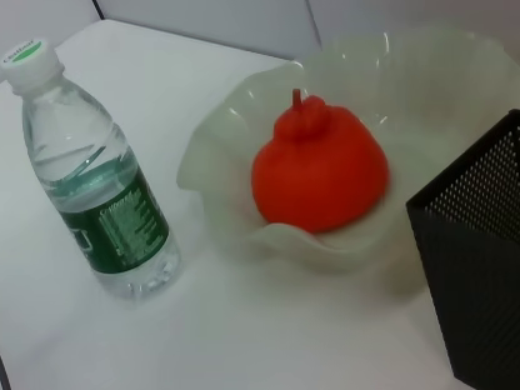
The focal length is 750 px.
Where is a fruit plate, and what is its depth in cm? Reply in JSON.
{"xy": [443, 65], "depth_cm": 49.4}
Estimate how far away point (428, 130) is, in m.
0.508
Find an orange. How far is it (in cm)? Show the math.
Position in the image: (319, 169)
Endpoints: (268, 143), (377, 204)
Size in the image = √((377 - 268)² + (204 - 143)²) = 125 px
Actual size ≈ 7.6 cm
Depth = focal length · actual size / size in the image = 750 · 7.6 / 125 = 45.6 cm
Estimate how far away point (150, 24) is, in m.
0.863
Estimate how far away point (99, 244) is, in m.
0.466
